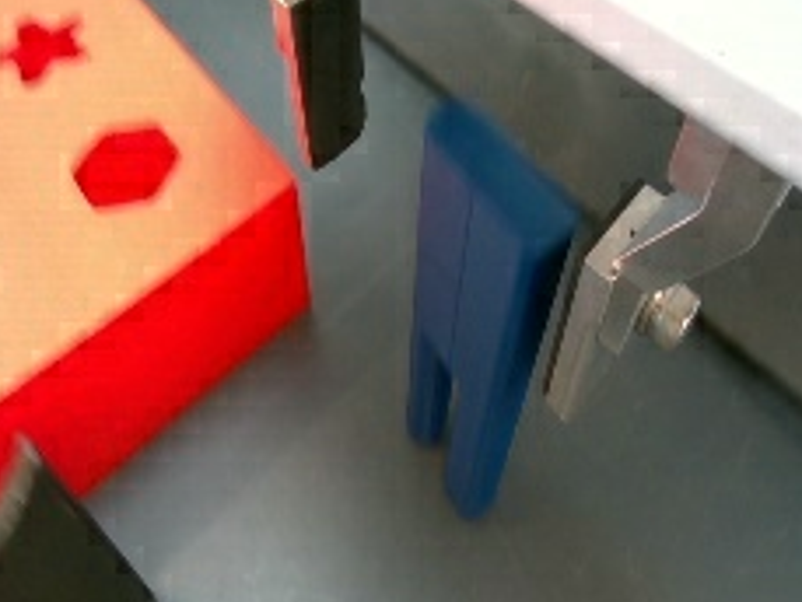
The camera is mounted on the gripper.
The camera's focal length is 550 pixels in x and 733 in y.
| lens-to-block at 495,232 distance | 0.113 m |
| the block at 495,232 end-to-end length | 0.100 m |
